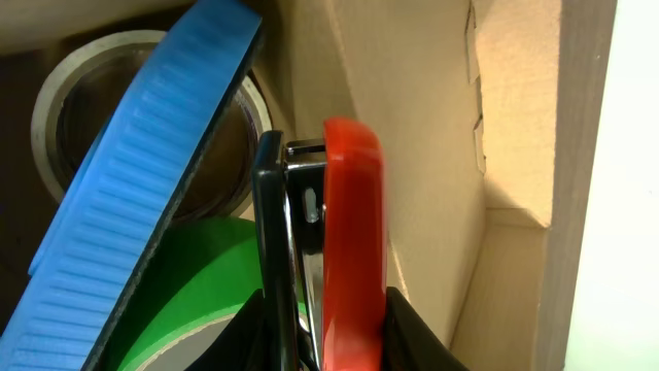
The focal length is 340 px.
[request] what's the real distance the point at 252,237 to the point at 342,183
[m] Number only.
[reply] 0.087
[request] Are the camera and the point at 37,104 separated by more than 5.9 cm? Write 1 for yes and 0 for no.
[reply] 1
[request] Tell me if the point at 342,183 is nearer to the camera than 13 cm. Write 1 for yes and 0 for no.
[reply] 1
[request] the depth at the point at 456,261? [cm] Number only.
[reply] 17.7
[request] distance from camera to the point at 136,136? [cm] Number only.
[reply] 8.6
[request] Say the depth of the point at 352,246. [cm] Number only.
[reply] 6.8
